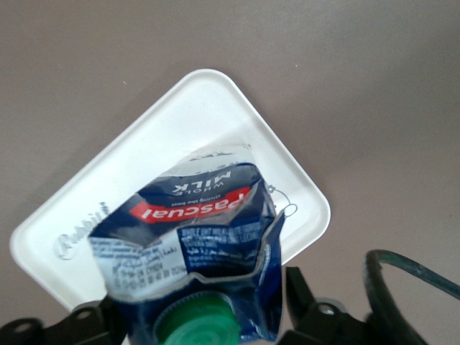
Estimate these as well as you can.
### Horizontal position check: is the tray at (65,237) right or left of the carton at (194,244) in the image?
left

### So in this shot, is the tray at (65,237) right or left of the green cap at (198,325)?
left

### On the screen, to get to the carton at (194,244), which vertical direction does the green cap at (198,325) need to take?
up

